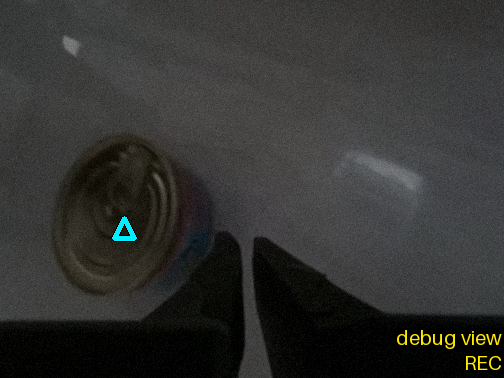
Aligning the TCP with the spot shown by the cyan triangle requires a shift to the left.
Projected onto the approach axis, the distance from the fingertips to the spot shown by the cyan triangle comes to 5.7 centimeters.
